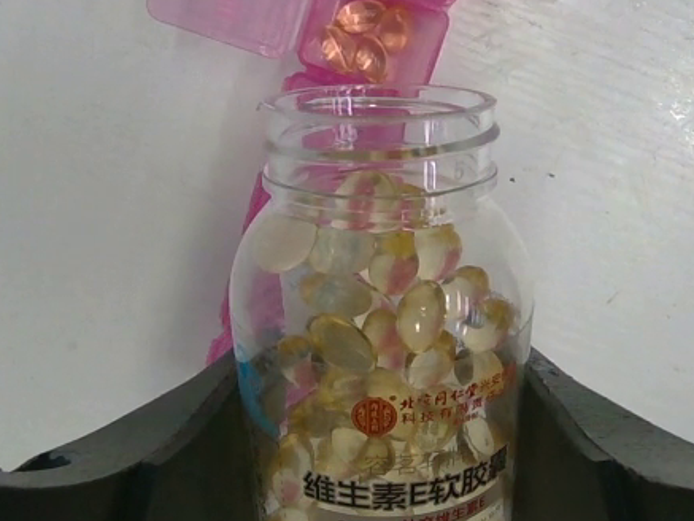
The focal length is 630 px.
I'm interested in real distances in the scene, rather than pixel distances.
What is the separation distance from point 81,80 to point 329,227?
141 millimetres

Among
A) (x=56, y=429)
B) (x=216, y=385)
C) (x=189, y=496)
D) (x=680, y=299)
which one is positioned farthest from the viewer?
(x=56, y=429)

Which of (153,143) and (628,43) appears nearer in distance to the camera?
(628,43)

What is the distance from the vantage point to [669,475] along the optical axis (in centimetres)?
6.3

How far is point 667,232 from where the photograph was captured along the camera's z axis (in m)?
0.19

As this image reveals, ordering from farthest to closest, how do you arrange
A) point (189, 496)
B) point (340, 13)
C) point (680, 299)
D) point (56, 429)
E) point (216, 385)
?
point (56, 429), point (680, 299), point (340, 13), point (216, 385), point (189, 496)

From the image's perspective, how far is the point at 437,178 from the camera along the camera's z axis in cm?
9.2

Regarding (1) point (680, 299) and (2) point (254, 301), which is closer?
(2) point (254, 301)

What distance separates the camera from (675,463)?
70 millimetres

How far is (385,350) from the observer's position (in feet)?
0.30

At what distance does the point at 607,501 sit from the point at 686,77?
154 mm

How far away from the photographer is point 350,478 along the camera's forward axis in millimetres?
95

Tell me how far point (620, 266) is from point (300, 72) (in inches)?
4.60

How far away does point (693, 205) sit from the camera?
187 millimetres

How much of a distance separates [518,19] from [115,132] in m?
0.13

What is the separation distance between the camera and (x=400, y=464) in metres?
0.09

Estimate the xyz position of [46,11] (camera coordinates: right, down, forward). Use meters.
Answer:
(-0.090, -0.074, 0.194)

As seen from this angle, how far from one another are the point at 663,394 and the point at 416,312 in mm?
155

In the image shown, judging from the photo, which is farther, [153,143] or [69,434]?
[69,434]

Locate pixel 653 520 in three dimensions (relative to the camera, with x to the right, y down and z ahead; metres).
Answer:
(0.029, 0.024, 0.055)

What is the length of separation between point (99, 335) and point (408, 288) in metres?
0.16

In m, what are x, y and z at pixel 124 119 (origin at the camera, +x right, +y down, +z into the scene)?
(-0.069, -0.044, 0.199)

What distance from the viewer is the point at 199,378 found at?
11.2 centimetres
